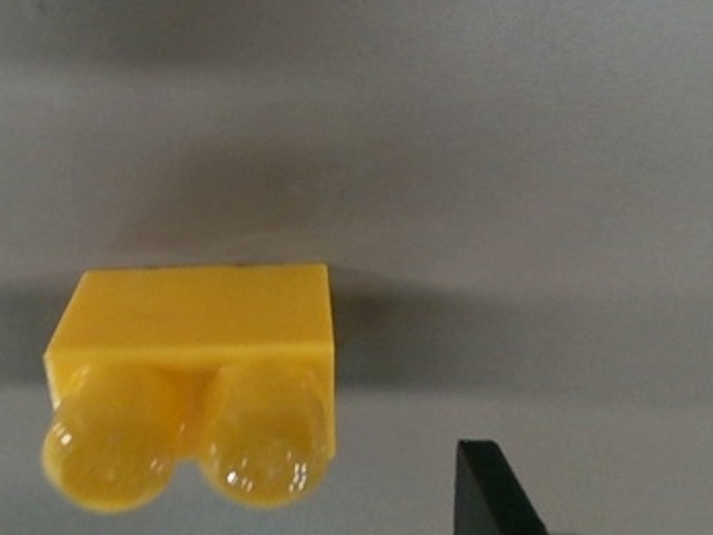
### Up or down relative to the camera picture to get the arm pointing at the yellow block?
up

